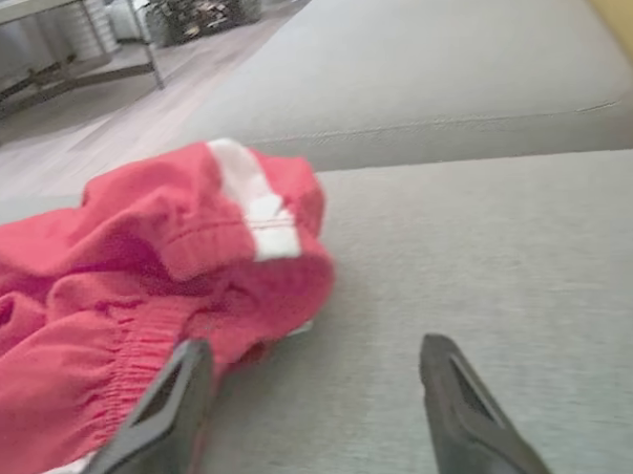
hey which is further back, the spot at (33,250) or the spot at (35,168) Looks like the spot at (35,168).
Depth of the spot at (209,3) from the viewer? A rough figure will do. 318 cm, roughly.
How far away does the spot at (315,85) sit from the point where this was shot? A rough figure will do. Estimated at 64 cm.
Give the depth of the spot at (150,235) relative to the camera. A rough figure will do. The depth is 18 cm.
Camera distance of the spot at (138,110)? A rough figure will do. Somewhere near 214 cm.
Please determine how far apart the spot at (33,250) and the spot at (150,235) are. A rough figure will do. That's roughly 7 cm.
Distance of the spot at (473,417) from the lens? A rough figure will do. Roughly 8 cm.
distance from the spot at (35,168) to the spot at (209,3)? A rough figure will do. About 179 cm apart.
